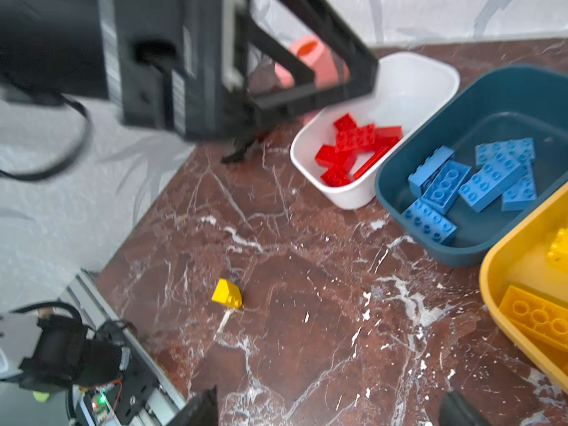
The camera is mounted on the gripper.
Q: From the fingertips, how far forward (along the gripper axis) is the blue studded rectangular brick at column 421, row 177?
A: 11.9 inches
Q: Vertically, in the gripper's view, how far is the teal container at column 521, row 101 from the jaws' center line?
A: 3.0 inches up
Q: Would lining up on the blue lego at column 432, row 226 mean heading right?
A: Yep
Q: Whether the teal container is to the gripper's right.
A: Yep
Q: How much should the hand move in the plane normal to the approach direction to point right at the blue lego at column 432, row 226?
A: 5.4 inches right, 2.0 inches down
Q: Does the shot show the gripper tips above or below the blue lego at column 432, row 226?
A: Below
